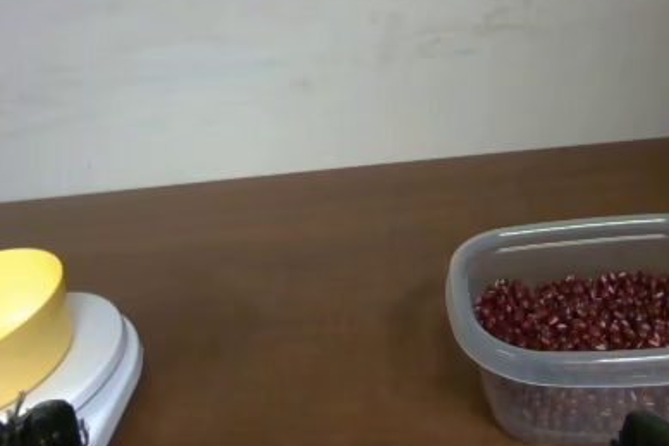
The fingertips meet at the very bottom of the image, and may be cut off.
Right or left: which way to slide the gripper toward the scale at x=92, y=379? Left, I think.
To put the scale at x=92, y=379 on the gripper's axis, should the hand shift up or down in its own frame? Shift down.
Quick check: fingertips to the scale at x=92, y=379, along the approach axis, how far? About 18.1 cm.
